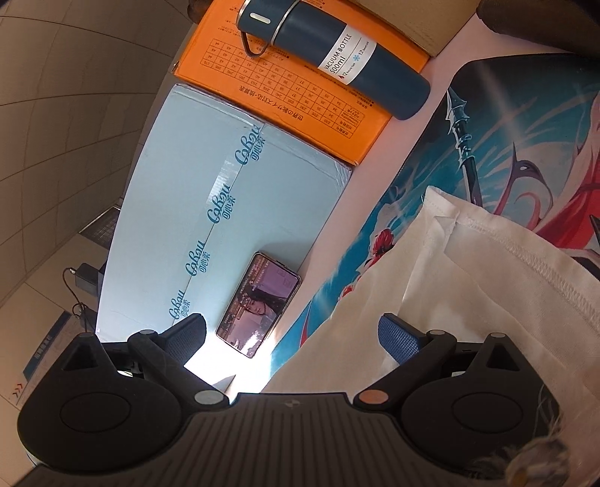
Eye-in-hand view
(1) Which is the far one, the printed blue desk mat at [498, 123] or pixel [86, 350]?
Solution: the printed blue desk mat at [498, 123]
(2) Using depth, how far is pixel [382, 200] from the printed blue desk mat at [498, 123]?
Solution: 14 cm
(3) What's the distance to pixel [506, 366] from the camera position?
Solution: 6 cm
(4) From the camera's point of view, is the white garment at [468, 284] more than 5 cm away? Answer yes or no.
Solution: yes
